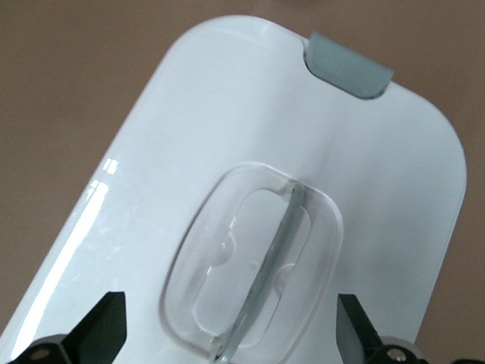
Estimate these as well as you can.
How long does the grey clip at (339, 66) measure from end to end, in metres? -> 0.063 metres
